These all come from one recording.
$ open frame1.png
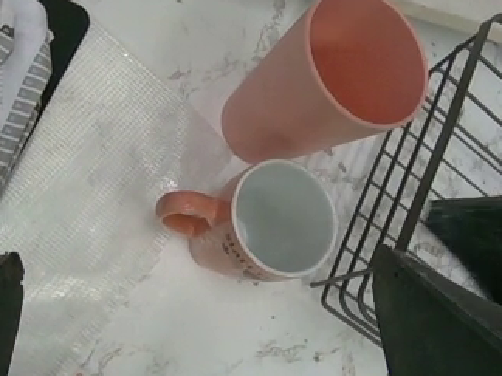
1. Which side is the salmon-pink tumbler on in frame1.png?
right
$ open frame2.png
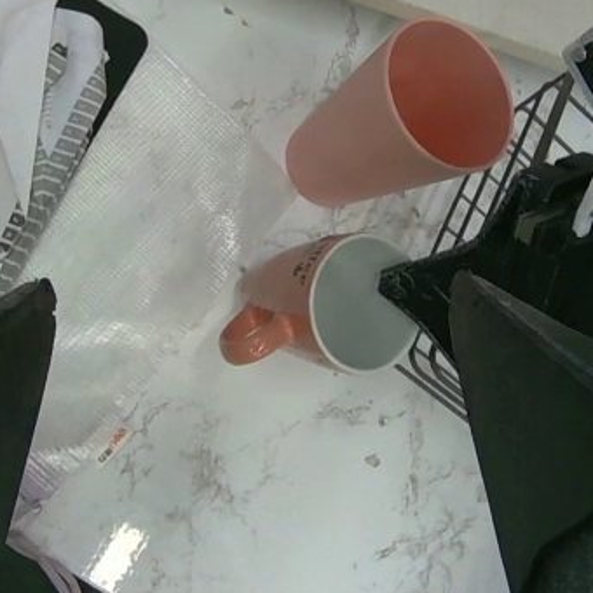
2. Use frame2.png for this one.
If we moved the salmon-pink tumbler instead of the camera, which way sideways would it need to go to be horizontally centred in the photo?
left
